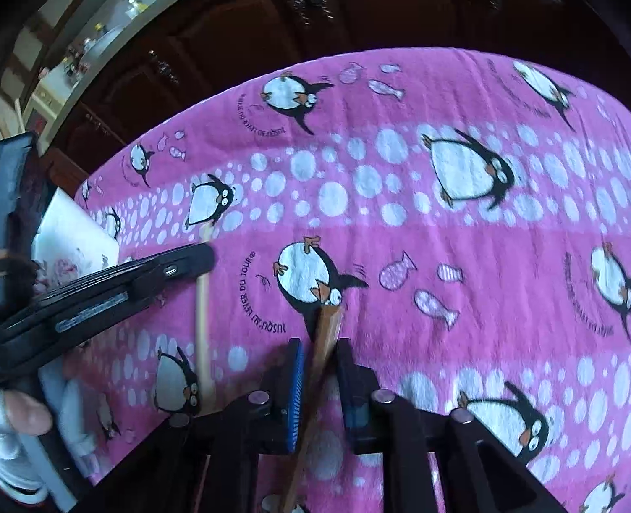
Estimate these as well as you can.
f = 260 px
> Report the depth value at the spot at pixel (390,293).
It's 4.8 in away.
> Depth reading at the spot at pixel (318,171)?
6.5 in, roughly.
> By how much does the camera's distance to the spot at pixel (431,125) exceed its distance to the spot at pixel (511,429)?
Roughly 2.6 in farther from the camera.
